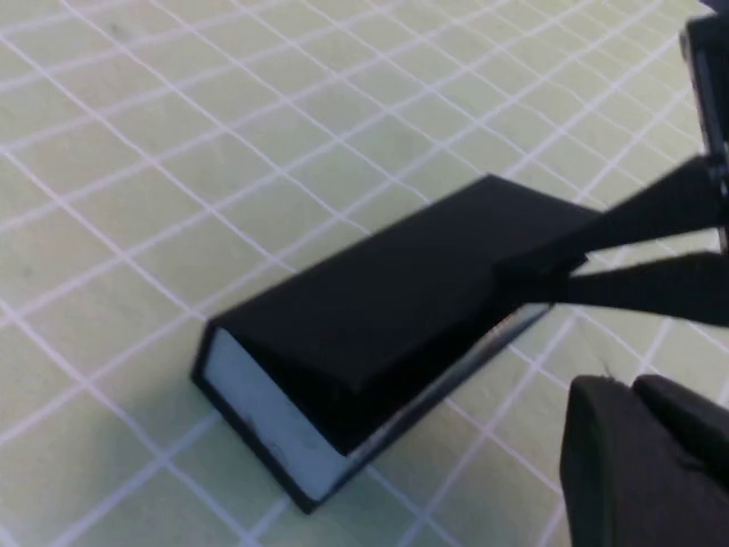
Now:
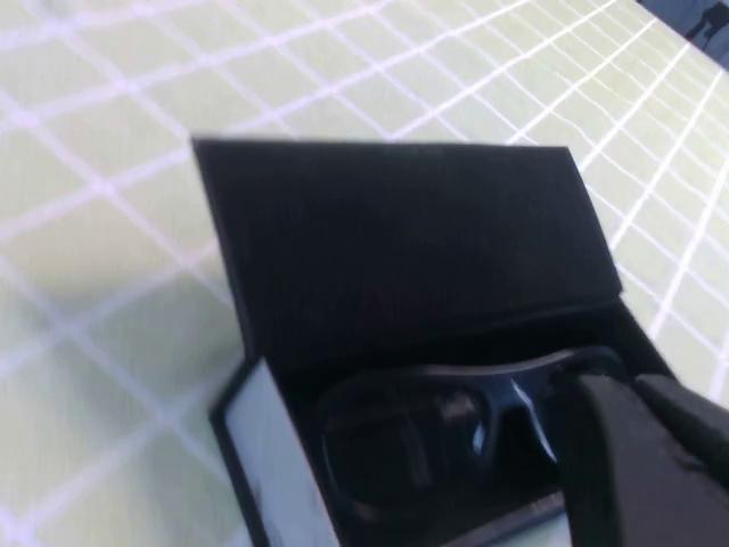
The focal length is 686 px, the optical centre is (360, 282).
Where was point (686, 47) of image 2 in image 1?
[706, 11]
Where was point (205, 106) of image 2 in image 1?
[234, 96]
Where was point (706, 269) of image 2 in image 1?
hidden
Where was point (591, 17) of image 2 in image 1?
out of view
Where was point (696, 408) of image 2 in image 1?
on the gripper
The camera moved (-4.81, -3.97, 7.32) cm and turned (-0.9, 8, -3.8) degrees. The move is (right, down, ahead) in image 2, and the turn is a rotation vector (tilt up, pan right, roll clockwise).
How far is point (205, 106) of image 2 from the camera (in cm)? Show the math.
Match in image 1: (234, 96)
Lens distortion: small
Without the rotation = (234, 96) rotated by (0.9, -8, 3.8) degrees = (145, 66)
Shift in x = 145 - 205 = -60 px
Pixels from centre = 145 - 360 = -215 px
Depth = (focal length * move right - pixels from centre * move ahead) / shift = (686 * (-4.81) - (-215) * 7.32) / (-60) = (-3299.66 - (-1573.8)) / (-60) = -1725.86 / (-60) = 28.8 cm
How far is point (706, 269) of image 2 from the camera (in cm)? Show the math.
Match in image 1: hidden, so can't triangulate
Depth: about 40.1 cm
